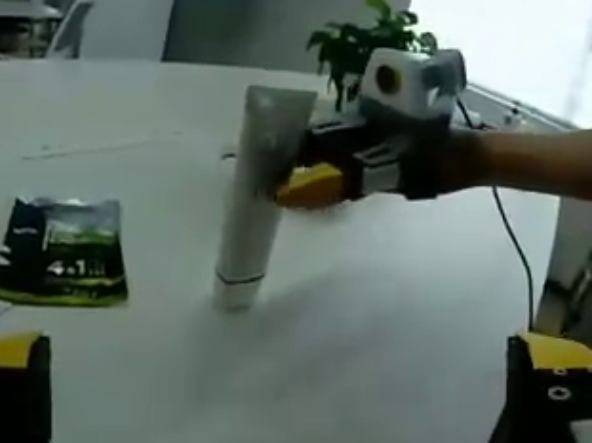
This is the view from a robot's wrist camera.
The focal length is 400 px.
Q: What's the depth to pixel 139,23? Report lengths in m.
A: approximately 2.650 m
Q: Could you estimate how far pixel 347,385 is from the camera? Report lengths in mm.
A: approximately 294 mm
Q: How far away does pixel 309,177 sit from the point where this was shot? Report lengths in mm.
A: approximately 279 mm
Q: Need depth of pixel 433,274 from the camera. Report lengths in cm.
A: approximately 47.0 cm
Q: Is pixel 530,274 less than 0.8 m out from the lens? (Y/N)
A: Y
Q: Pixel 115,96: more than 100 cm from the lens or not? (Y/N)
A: N
